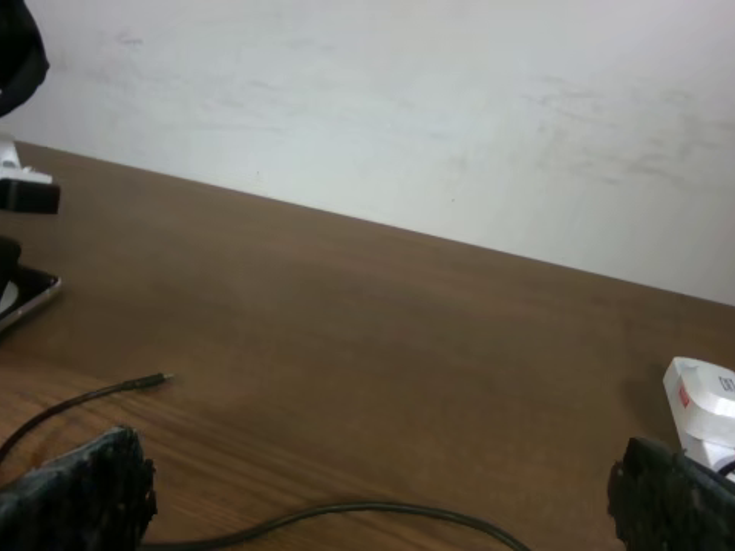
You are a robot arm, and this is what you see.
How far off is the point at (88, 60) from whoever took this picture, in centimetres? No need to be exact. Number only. 68
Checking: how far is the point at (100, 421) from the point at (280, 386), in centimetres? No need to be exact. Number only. 12
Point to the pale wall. (513, 106)
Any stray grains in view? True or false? false
